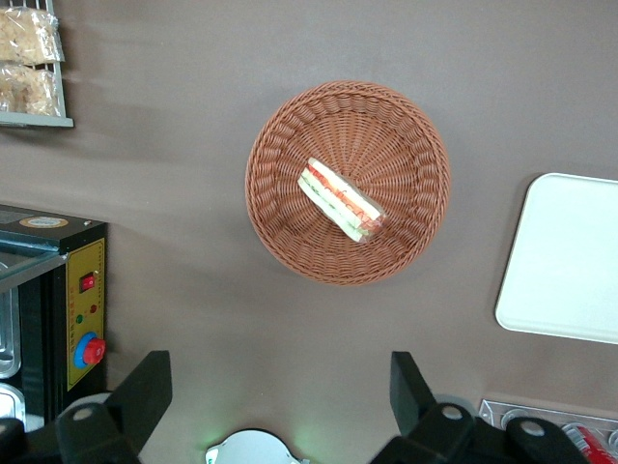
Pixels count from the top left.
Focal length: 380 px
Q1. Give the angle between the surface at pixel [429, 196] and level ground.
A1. 50°

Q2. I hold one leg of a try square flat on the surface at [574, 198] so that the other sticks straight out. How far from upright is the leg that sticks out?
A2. 0°

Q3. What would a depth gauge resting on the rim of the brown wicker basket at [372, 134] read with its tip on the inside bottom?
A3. 4.5cm

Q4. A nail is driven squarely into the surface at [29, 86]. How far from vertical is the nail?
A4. 2°

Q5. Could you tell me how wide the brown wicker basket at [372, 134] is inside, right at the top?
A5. 27.5cm

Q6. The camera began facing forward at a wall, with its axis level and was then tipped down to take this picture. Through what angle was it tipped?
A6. 76°

